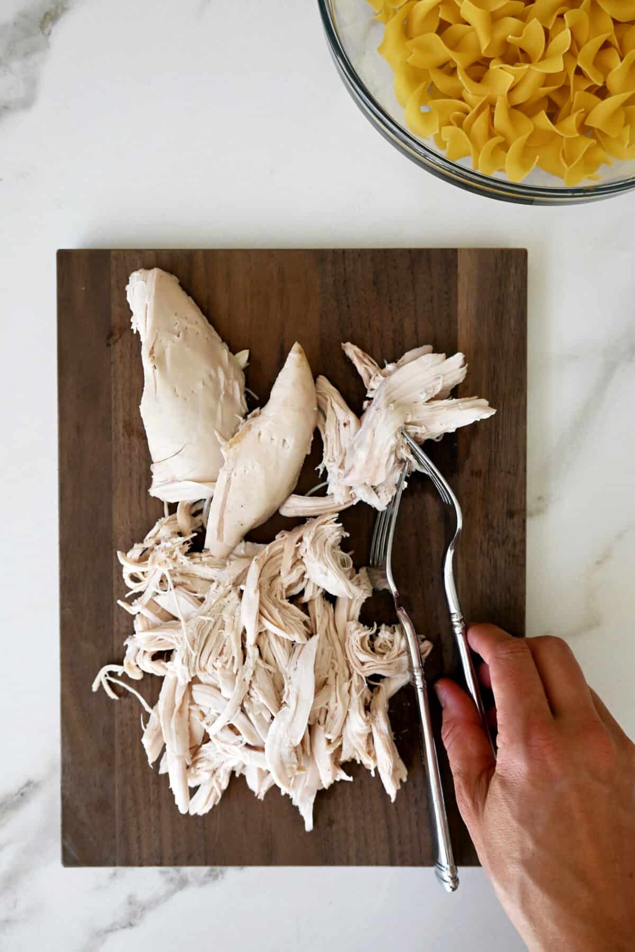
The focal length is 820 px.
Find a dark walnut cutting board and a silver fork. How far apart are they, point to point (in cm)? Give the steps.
Dark walnut cutting board: pixel (124, 516), depth: about 37.3 cm
Silver fork: pixel (419, 683), depth: about 35.6 cm
Difference across the image: about 15.1 cm
Depth difference = 37.3 - 35.6 = 1.7 cm
Straight-line distance = sqrt(difference across the image^2 + depth difference^2) = sqrt(15.1^2 + 1.7^2) = 15.2 cm
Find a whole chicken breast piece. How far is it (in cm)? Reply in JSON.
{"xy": [183, 387], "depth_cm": 35.4}
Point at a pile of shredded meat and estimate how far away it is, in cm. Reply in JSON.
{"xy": [276, 596], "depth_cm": 36.2}
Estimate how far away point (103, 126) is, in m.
0.379
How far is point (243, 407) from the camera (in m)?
0.364
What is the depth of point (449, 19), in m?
0.274
